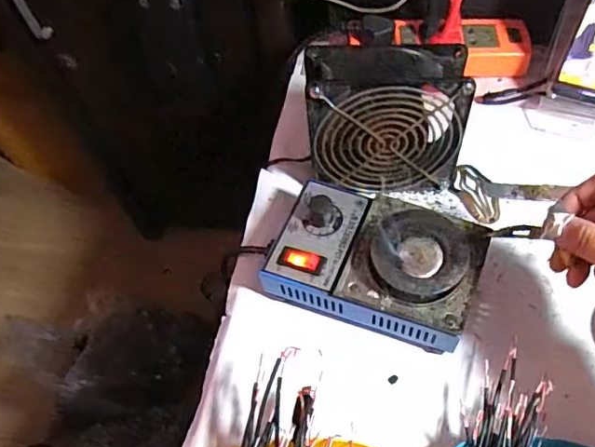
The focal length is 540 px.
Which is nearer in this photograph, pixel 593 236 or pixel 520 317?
pixel 593 236

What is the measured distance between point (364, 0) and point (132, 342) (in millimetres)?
568

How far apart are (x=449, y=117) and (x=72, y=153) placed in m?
0.893

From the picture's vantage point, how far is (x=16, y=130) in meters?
1.103

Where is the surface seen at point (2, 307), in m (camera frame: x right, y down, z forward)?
(-0.533, 0.164, 1.082)

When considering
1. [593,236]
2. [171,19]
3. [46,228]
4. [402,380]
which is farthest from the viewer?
[46,228]

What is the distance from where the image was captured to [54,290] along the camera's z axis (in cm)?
109.9

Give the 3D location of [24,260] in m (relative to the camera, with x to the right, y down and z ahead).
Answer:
(-0.512, 0.080, 1.131)

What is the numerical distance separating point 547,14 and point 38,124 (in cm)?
89.9

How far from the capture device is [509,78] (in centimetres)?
53.8

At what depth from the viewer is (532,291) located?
0.405 m

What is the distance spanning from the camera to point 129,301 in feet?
2.743

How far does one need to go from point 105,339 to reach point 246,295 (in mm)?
459

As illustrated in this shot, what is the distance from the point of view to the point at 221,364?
1.291 feet

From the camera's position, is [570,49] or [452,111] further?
[570,49]

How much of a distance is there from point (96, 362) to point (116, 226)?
397 mm

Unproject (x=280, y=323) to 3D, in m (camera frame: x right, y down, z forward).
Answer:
(-0.011, 0.077, 0.408)

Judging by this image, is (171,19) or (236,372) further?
(171,19)

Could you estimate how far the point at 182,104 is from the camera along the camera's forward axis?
685mm

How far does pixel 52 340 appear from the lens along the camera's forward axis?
28.21 inches

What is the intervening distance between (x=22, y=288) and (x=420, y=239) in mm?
947

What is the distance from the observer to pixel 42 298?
1.092 m

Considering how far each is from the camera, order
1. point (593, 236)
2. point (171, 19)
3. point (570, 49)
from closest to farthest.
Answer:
point (593, 236)
point (570, 49)
point (171, 19)
